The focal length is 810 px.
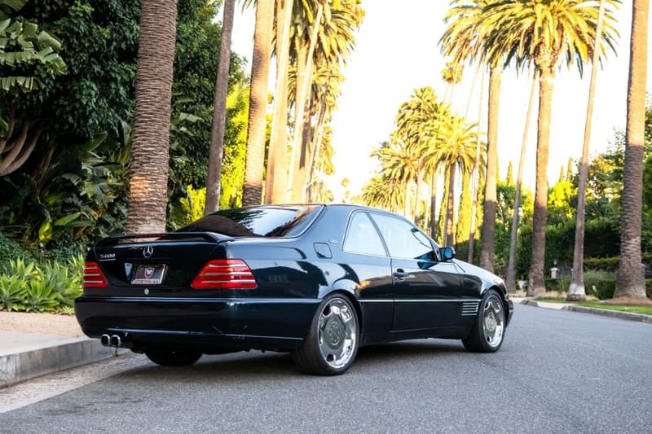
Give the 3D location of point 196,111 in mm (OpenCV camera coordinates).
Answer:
(-4269, -3501, 26797)

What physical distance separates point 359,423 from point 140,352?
2841 millimetres

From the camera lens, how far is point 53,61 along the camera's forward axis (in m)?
16.0

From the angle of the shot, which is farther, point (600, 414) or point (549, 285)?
point (549, 285)

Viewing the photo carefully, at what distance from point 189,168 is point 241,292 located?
21.6 m

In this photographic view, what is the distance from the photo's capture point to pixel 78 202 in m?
21.9

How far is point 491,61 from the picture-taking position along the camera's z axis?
146 ft

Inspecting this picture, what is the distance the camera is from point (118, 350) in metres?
8.82

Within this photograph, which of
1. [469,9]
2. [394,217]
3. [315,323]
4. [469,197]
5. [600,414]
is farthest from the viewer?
[469,197]

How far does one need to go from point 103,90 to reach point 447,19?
40.9 meters

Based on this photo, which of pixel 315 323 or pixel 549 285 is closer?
pixel 315 323

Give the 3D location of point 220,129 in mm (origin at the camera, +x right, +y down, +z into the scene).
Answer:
(-3089, -2576, 23734)

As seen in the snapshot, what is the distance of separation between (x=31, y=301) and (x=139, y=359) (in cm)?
438

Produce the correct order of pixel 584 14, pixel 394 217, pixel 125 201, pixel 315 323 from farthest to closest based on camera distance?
pixel 584 14 > pixel 125 201 > pixel 394 217 > pixel 315 323

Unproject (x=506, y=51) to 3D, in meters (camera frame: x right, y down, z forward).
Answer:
(9.58, -8.78, 43.03)

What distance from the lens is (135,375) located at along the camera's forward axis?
7211 millimetres

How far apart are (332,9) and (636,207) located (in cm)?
2764

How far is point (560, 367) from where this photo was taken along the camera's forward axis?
819cm

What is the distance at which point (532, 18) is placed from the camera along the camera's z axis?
40281 mm

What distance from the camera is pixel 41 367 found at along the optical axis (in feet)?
23.6

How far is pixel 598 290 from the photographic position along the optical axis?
109 ft

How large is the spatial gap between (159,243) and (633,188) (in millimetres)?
22197

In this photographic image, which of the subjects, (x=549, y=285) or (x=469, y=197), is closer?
(x=549, y=285)
